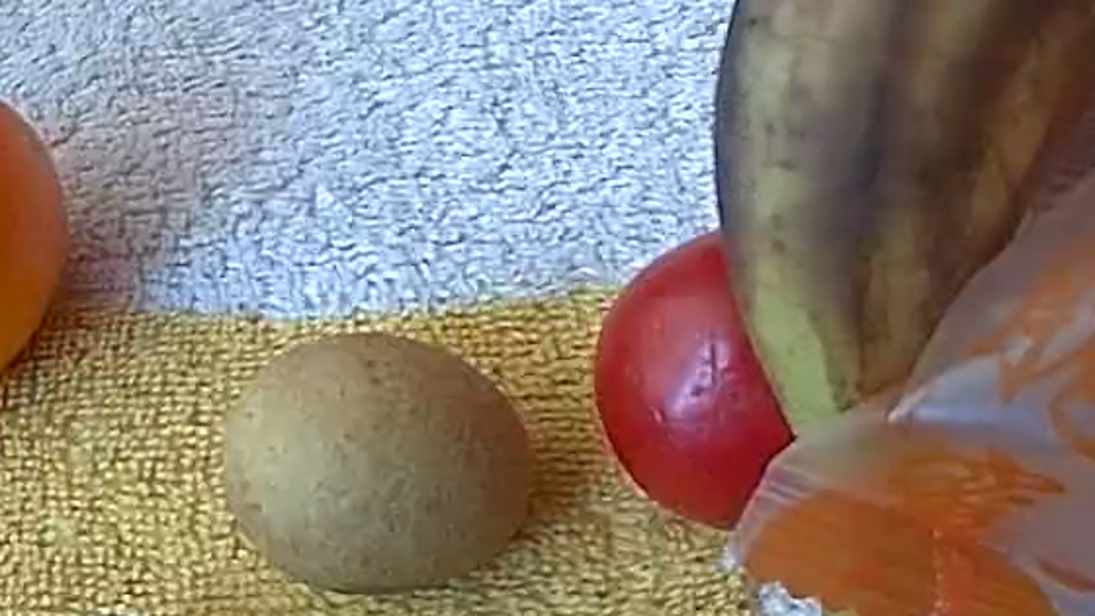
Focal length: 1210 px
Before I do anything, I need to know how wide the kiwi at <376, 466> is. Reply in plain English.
It measures about 0.028 m.
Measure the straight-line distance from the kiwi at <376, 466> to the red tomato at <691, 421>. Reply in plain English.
~0.028 m
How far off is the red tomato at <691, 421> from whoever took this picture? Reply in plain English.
Depth: 0.106 m.
